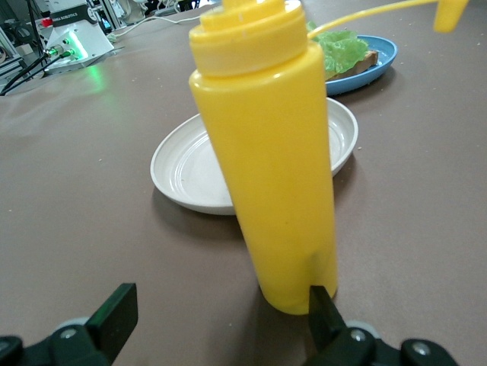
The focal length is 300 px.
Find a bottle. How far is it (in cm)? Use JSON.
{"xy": [257, 79], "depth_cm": 8.6}
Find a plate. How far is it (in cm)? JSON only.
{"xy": [186, 174], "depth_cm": 29.1}
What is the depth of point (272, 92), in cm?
8.8
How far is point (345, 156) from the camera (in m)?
0.229
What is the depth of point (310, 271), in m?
0.142
